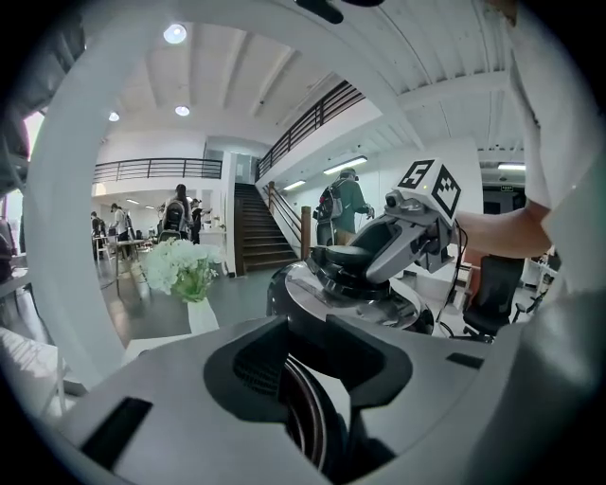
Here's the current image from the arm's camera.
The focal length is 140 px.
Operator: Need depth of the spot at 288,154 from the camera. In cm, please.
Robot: 331.8 cm
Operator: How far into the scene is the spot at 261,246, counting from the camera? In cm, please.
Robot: 304.1 cm
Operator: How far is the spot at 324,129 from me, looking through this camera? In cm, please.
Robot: 221.5 cm
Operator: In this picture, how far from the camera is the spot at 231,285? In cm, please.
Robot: 200.0 cm
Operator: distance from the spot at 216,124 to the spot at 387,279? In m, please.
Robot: 7.073 m
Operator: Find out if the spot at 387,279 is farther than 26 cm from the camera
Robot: No
